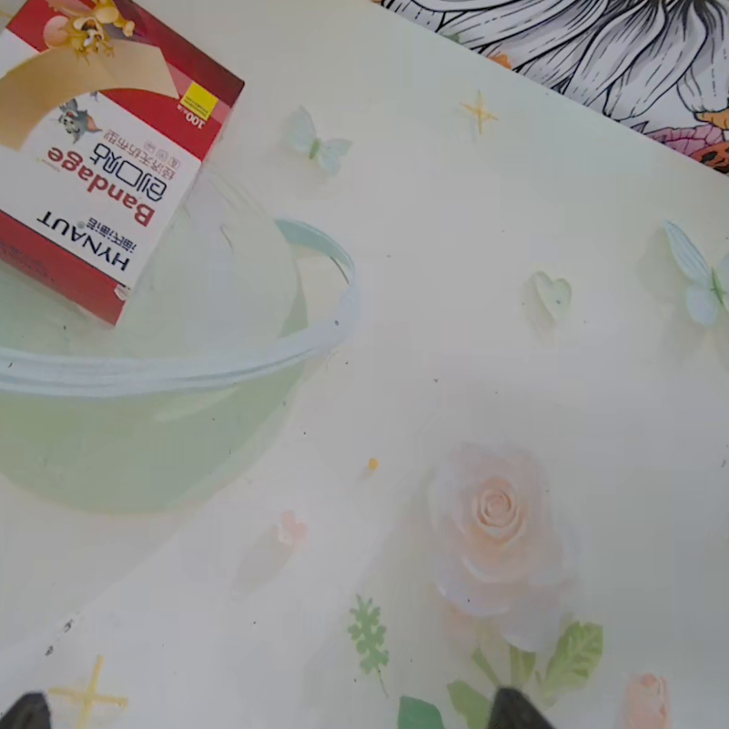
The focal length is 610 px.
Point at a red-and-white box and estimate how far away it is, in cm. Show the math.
Pixel: (55, 159)
Edge pixels: (0, 257), (145, 12)
Apparent size = √((145 − 0)² + (257 − 12)²) = 285 px
Real size ≈ 13.6 cm
Depth = focal length × real size ÷ apparent size = 610 × 13.6 ÷ 285 = 29.1 cm
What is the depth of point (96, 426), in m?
0.295
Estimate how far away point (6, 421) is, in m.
0.280
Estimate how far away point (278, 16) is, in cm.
40.1
